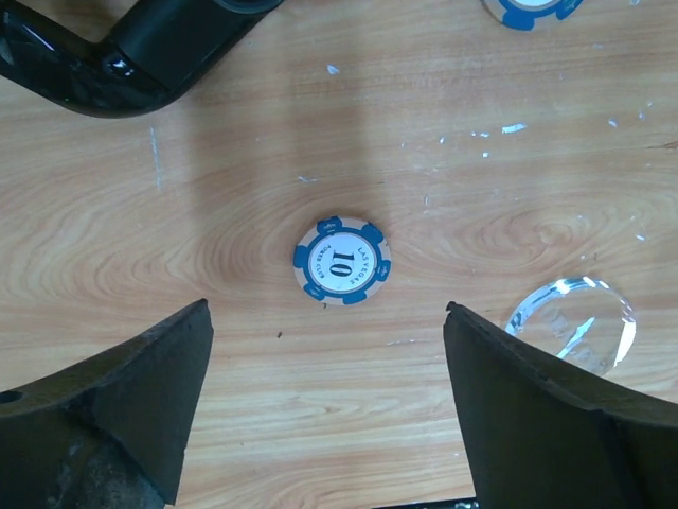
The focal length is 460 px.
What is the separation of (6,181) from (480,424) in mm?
179

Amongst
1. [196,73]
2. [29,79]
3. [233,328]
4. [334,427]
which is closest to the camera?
[29,79]

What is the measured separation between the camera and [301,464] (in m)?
0.242

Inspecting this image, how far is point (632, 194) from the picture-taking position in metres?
0.187

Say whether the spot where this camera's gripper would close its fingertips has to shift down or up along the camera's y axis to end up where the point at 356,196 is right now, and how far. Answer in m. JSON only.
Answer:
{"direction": "up", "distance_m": 0.041}

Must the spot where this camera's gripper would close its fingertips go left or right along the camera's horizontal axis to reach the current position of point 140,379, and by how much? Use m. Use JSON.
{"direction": "left", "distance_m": 0.036}

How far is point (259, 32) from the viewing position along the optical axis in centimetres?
15.0

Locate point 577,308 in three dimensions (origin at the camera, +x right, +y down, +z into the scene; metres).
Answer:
(0.108, 0.024, 0.207)

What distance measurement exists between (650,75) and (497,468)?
5.94 inches

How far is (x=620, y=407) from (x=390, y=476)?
0.681 feet

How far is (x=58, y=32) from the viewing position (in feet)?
0.394

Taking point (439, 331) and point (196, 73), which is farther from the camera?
point (439, 331)

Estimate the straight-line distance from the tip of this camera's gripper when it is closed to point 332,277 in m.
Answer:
0.041

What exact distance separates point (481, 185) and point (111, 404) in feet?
0.490

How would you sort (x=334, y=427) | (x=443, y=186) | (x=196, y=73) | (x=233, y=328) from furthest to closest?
1. (x=334, y=427)
2. (x=233, y=328)
3. (x=443, y=186)
4. (x=196, y=73)

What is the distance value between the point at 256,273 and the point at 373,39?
0.323 feet

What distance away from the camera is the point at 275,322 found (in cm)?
20.1

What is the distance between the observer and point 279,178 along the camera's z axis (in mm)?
173

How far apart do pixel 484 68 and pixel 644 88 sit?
62 mm

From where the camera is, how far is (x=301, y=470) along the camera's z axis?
244 millimetres

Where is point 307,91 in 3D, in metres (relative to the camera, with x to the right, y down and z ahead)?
(-0.011, -0.057, 0.160)

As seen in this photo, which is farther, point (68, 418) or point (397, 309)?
point (397, 309)

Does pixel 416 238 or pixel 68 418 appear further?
pixel 416 238

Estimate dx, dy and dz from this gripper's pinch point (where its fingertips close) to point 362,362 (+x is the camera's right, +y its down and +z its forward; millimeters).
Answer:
(15, 32, 65)

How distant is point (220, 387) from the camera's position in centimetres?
21.5

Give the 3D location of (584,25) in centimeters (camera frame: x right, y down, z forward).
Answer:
(8.4, -7.8, 15.7)

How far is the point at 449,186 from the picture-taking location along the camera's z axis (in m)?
0.179
